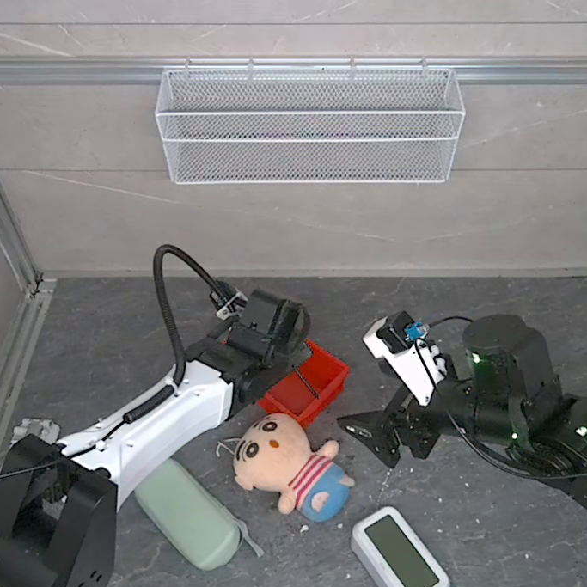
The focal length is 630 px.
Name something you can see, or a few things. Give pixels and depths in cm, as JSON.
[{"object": "white wire mesh basket", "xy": [384, 132], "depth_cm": 90.4}, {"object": "white digital clock", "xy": [412, 580], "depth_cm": 81.7}]
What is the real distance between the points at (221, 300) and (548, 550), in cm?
58.1
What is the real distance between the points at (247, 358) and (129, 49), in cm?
55.3
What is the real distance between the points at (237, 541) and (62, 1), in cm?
79.1
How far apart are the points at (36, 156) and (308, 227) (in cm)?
49.1
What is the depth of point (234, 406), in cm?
65.0
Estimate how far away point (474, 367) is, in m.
0.568
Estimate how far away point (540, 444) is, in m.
0.536
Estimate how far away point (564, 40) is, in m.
0.919
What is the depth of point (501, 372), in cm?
55.0
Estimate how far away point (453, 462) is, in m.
0.978
